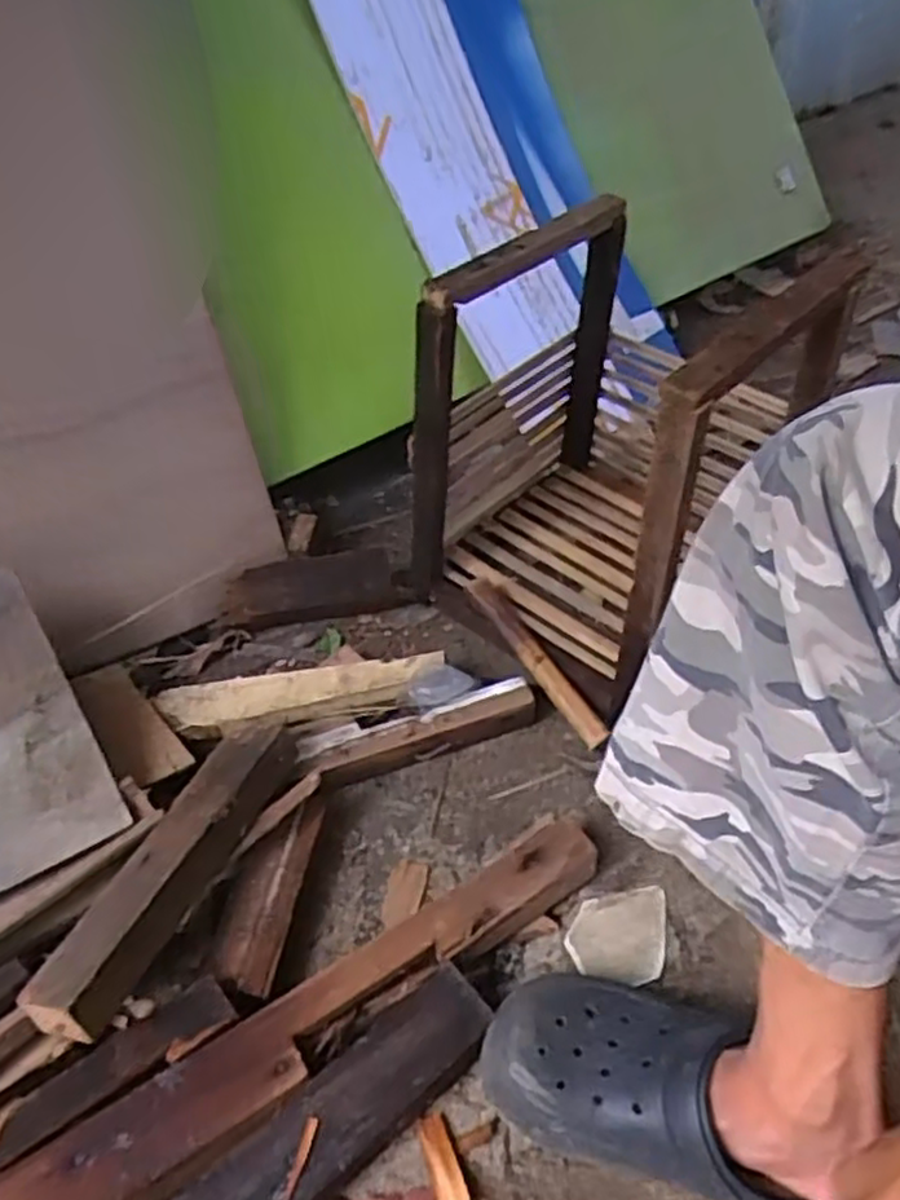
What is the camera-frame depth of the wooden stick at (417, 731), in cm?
83.6
